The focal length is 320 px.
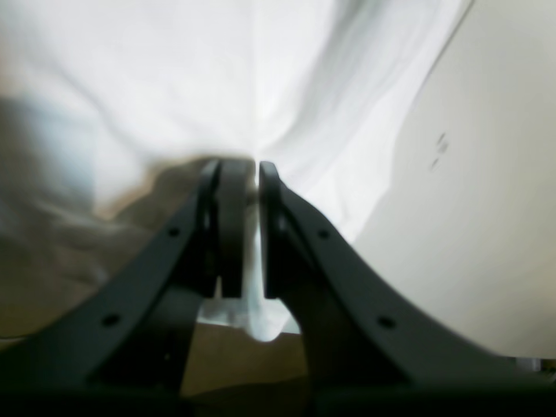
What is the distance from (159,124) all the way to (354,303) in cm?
7.9

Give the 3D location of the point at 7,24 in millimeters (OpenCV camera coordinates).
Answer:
(-68, -47, 73)

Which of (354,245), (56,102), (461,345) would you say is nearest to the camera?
(461,345)

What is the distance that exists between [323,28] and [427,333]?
9.7 cm

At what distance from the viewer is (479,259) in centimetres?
23.8

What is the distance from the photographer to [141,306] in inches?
2.32

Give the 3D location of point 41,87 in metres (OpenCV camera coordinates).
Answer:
(-0.066, -0.034, 0.083)

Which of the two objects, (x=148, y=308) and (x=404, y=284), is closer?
(x=148, y=308)

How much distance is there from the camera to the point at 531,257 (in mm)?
273

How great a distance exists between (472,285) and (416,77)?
186 millimetres

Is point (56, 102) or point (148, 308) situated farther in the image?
point (56, 102)

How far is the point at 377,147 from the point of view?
0.14 meters

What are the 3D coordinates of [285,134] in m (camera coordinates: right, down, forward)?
(0.002, -0.027, 0.117)

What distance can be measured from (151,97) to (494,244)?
0.805 ft

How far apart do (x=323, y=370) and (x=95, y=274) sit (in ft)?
0.28

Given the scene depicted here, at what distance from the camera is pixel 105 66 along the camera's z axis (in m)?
0.09

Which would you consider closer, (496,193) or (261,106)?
(261,106)

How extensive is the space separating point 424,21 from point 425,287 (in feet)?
0.54

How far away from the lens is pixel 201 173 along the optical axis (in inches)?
4.22

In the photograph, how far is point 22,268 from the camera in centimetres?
9.9

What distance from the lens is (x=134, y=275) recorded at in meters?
0.07

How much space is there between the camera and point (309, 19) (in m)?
0.10

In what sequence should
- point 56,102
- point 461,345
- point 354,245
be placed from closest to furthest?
point 461,345 < point 56,102 < point 354,245
